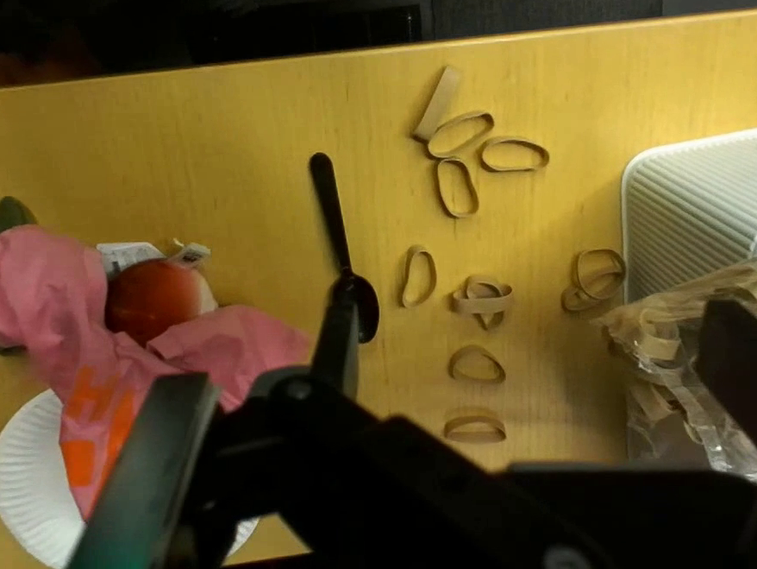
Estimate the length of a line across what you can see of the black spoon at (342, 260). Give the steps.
Physical size ≈ 15.0 cm
Edge pixels: (309, 162), (369, 340)
Size in the image = √((369 − 309)² + (340 − 162)²) = 188 px
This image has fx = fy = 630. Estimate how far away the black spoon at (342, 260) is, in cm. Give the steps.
Depth = focal length × physical size ÷ size in the image = 630 × 15.0 ÷ 188 = 50.3 cm
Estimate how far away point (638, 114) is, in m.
0.487
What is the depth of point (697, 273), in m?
0.436
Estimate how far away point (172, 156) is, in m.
0.462
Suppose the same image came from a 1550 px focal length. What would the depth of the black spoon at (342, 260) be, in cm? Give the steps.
Depth = focal length × physical size ÷ size in the image = 1550 × 15.0 ÷ 188 = 123.7 cm
